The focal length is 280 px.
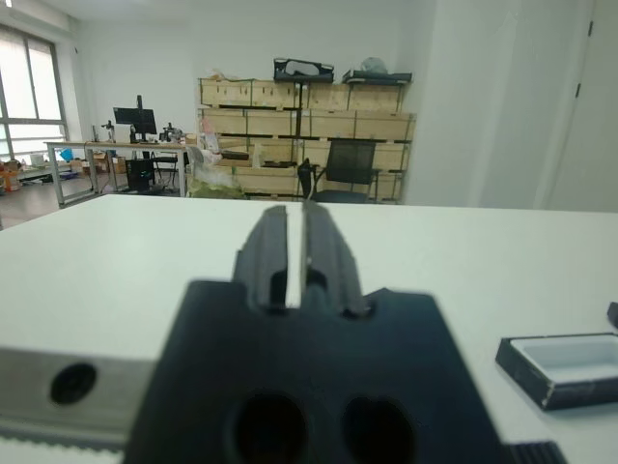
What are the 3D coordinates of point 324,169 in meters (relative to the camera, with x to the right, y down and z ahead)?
(0.291, -0.567, 2.521)

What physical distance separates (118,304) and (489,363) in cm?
32.7

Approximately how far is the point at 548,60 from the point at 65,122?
18.913 feet

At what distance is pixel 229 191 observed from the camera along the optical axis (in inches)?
93.36

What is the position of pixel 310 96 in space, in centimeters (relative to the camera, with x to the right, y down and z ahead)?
(18.5, -138.4, 286.9)

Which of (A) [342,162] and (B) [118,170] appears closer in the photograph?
(A) [342,162]

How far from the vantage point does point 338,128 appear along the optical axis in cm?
273.5

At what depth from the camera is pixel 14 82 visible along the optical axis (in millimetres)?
3564

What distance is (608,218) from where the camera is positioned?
27.92 inches

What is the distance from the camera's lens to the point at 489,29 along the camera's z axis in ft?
6.968

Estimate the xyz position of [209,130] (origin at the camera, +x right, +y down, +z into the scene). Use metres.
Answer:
(-0.876, -1.084, 3.006)

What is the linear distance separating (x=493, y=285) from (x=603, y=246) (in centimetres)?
35.0

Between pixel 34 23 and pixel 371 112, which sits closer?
pixel 371 112

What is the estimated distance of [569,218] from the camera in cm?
69.5

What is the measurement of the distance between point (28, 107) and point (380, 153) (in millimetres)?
4683

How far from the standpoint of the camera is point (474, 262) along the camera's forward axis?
41.0 centimetres

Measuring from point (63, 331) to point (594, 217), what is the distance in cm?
109.3

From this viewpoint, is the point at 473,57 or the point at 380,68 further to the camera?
the point at 380,68

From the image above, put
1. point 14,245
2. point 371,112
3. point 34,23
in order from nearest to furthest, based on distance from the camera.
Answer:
1. point 14,245
2. point 371,112
3. point 34,23

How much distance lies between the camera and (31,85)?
149.30 inches

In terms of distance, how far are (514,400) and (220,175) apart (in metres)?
2.441

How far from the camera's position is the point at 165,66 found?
11.527 ft

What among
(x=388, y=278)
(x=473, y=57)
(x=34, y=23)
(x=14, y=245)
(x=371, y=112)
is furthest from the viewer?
(x=34, y=23)
